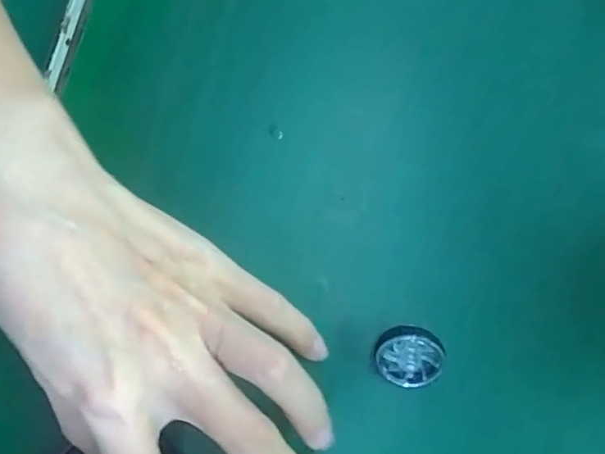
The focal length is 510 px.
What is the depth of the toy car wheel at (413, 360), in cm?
19.7
